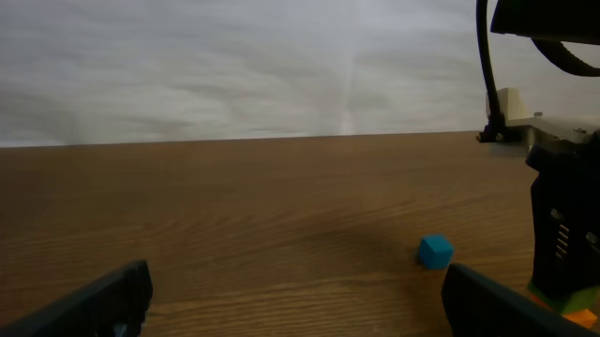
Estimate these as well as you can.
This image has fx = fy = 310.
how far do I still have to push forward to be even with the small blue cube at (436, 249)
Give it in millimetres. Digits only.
200
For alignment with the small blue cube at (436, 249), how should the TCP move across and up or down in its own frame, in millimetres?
right by 146 and down by 156
